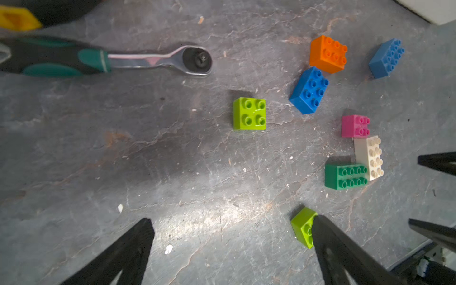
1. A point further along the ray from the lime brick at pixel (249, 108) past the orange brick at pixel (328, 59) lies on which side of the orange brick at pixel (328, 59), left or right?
right
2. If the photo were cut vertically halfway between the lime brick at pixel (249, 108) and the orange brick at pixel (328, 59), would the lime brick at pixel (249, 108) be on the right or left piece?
left
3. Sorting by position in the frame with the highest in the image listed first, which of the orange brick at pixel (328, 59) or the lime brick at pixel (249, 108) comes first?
the orange brick
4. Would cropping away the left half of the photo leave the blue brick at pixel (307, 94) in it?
yes
